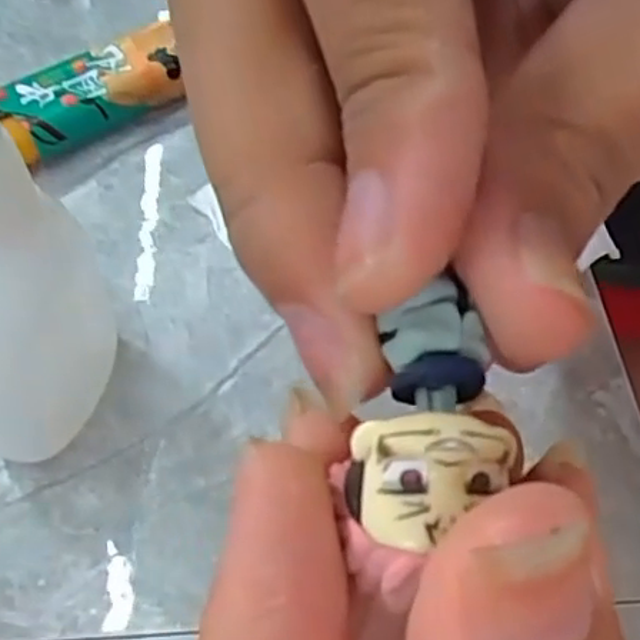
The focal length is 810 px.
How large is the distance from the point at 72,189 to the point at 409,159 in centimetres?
13.0

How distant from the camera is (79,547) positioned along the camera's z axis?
13.7 centimetres

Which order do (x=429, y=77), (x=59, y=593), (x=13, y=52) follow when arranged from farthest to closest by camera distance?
(x=13, y=52)
(x=59, y=593)
(x=429, y=77)

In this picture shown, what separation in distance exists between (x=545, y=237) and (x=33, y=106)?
5.74 inches

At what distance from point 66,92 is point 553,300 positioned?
0.149 metres

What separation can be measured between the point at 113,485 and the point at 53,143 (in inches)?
3.25

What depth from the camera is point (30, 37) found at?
0.708 ft

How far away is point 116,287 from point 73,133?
4.3 centimetres

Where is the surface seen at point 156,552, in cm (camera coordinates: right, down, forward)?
(-2.8, 3.9, 13.7)

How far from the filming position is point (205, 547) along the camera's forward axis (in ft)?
0.450

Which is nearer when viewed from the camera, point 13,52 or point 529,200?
point 529,200

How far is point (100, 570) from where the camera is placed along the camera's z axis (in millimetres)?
134

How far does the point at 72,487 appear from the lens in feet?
0.468

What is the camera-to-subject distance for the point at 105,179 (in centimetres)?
18.7

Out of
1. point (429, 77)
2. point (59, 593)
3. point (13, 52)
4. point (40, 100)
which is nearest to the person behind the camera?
point (429, 77)

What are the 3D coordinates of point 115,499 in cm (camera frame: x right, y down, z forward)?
(-3.6, 3.1, 14.2)

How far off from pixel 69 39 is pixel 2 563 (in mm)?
141

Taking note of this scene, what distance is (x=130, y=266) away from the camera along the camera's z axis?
0.172m

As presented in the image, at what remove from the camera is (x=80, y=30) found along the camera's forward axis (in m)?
0.220

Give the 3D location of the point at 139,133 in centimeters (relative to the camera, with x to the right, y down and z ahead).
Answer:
(-4.3, -4.5, 19.5)

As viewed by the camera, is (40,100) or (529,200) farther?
(40,100)

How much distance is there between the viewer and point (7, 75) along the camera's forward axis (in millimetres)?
206
